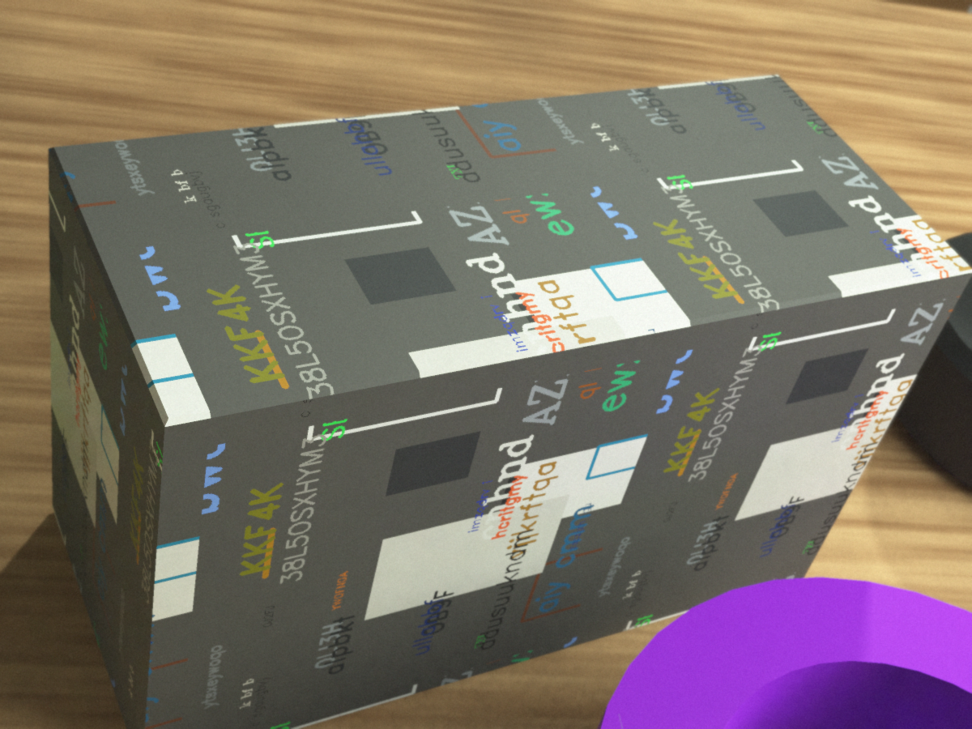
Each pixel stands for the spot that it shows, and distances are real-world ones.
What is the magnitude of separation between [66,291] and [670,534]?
13.1cm

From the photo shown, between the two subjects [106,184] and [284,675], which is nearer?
[106,184]

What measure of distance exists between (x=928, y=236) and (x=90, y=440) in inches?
6.59

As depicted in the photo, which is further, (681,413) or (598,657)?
(598,657)

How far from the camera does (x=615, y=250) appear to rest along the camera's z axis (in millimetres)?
261

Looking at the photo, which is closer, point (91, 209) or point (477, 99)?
point (91, 209)

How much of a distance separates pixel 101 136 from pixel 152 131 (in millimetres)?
15

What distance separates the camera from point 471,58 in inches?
19.31

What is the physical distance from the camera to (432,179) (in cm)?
26.5

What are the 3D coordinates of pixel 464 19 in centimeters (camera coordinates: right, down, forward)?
(-0.8, -12.3, 50.9)

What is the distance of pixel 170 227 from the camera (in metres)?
0.241

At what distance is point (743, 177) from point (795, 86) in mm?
251

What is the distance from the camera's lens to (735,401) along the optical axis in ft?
0.900

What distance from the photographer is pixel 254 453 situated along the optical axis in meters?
0.222

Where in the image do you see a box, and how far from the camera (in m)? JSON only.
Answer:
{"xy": [462, 383], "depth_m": 0.233}

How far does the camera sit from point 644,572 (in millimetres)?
306

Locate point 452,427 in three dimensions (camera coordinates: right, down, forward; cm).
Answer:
(-0.6, 1.1, 24.0)

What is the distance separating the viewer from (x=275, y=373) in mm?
220
